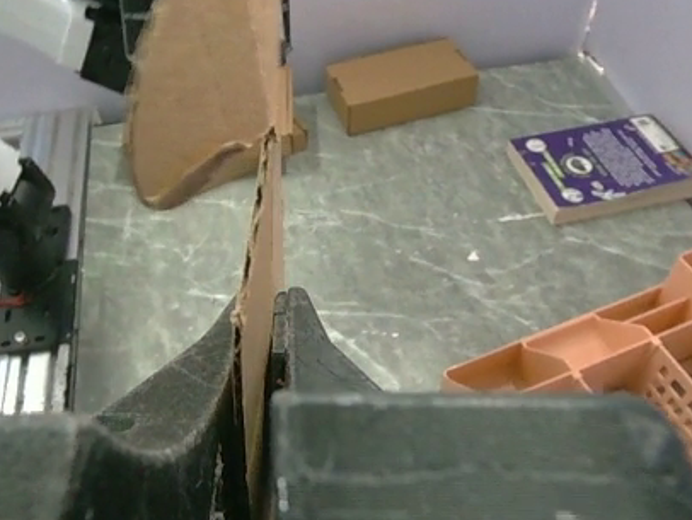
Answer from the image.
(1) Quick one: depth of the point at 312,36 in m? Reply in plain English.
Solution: From the viewpoint of this photo, the point at 312,36 is 0.896 m away.
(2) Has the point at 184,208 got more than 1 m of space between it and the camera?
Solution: no
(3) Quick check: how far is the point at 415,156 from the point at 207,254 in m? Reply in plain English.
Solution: The distance of the point at 415,156 from the point at 207,254 is about 0.293 m.
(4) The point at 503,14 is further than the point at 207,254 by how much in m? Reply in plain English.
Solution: How much farther the point at 503,14 is than the point at 207,254 from the camera: 0.184 m.
